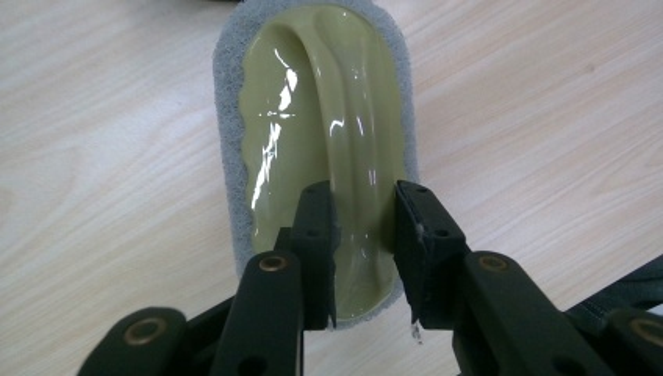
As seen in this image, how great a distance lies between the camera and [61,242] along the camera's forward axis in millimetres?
191

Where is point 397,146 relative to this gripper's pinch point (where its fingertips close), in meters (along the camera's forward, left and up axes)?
(0.006, -0.014, 0.022)

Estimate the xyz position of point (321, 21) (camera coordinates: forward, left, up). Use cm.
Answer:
(10.5, 0.3, 5.2)

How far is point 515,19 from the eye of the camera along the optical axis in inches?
7.99

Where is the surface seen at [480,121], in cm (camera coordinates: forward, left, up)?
(21.1, -9.3, 4.2)

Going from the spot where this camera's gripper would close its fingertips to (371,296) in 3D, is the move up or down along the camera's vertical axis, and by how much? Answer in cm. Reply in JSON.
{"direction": "down", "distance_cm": 2.9}

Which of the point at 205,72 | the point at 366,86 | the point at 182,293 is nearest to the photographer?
the point at 366,86

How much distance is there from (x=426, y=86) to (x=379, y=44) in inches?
4.09

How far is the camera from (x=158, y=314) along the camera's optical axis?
2.38 inches

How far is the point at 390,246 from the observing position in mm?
111

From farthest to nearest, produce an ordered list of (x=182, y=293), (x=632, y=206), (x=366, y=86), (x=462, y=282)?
(x=632, y=206) → (x=182, y=293) → (x=366, y=86) → (x=462, y=282)

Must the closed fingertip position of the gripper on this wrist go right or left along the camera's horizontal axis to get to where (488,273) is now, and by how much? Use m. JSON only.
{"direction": "right", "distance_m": 0.023}

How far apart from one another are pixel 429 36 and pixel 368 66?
0.117 m

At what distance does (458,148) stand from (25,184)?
0.249 meters

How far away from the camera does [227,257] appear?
20.6cm

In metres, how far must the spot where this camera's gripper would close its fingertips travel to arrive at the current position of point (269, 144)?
0.042

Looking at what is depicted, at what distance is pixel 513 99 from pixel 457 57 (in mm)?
46

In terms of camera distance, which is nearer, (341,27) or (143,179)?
(341,27)

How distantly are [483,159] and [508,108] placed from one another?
0.034 meters

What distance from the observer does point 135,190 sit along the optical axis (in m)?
0.191

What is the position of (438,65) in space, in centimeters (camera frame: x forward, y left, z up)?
(20.1, -6.4, 7.3)

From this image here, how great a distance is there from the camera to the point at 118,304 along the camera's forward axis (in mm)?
202

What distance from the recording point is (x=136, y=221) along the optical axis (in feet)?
0.638

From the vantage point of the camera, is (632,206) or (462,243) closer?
(462,243)

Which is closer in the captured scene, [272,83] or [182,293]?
[272,83]

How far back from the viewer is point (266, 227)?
0.423 ft

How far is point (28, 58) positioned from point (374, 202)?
0.636 ft
